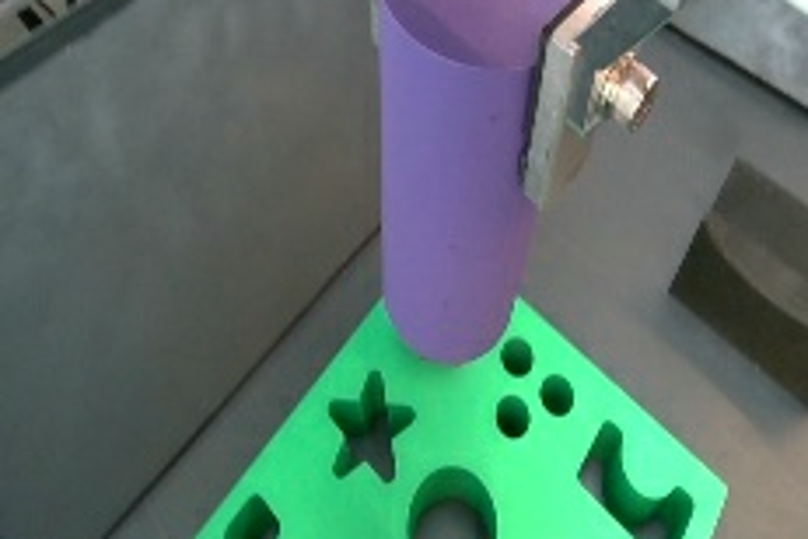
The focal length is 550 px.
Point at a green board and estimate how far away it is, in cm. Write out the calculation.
Position in the image: (599, 523)
Opposite edges: (246, 474), (711, 474)
Size in pixels = 711 − 246 = 465 px
True size ≈ 28.3 cm
Depth = focal length × true size ÷ size in pixels = 550 × 28.3 ÷ 465 = 33.5 cm
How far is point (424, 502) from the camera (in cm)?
35.4
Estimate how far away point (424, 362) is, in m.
0.365
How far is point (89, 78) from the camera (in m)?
0.352
